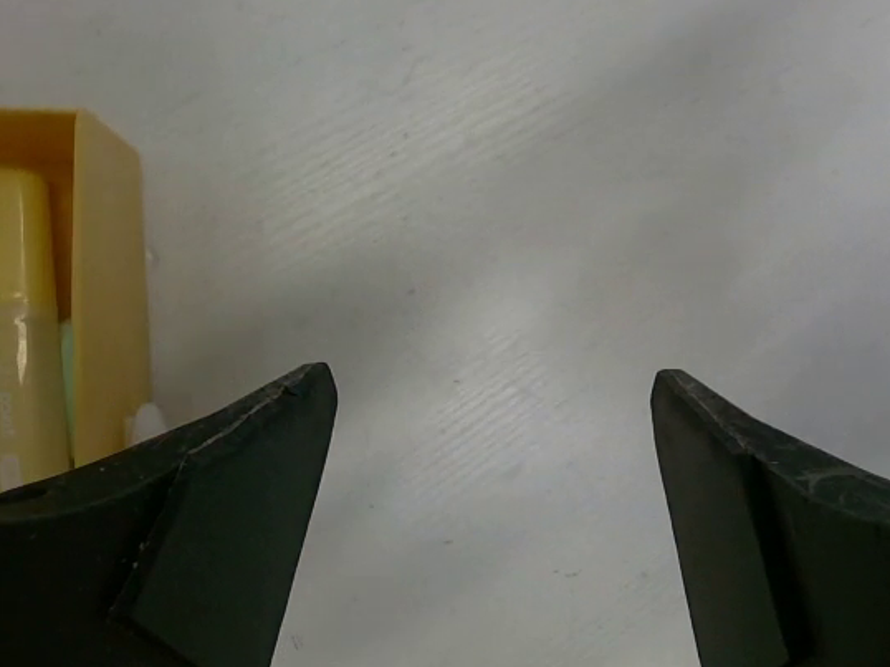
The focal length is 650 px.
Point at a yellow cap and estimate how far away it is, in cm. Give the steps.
Position in the image: (23, 220)
Endpoints: (26, 171), (26, 303)
Size in the image = 303 − 171 = 132 px
True size ≈ 4.0 cm
Distance from the camera = focal length × true size ÷ size in the image = 650 × 4.0 ÷ 132 = 19.7 cm
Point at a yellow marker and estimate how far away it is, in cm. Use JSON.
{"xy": [32, 411], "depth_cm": 19.0}
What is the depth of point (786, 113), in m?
0.282
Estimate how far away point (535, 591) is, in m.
0.268
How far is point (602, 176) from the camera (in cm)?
26.1
